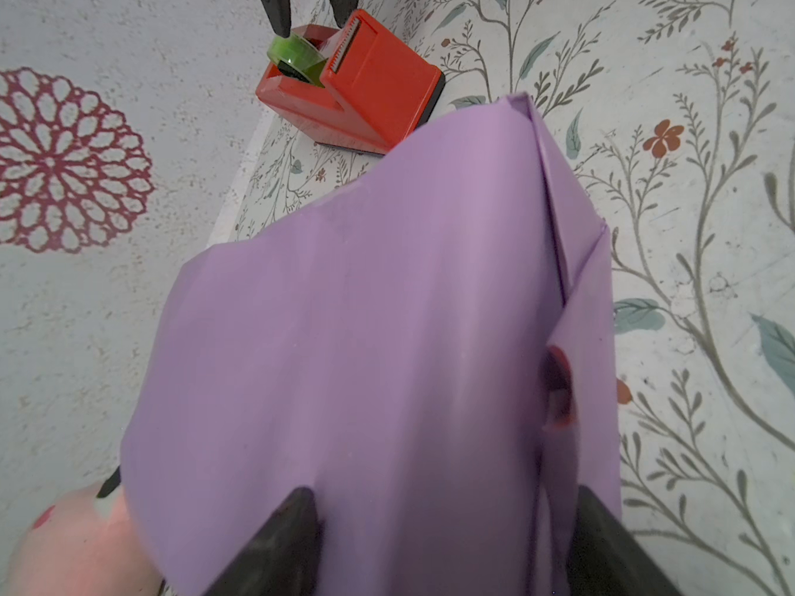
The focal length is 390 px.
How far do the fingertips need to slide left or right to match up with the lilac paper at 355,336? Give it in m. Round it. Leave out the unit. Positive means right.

-0.02

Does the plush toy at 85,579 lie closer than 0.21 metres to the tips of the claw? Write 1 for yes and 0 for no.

0

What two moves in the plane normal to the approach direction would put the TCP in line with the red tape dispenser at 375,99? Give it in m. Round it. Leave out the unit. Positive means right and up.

[-0.04, 0.07]

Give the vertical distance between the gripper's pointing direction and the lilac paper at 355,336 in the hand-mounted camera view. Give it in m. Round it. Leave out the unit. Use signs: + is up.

0.03

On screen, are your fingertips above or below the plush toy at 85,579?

above

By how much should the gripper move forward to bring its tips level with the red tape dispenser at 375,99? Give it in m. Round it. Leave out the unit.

0.20

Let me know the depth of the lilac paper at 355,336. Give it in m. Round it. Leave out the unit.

0.10

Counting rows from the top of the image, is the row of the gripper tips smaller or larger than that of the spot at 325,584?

smaller

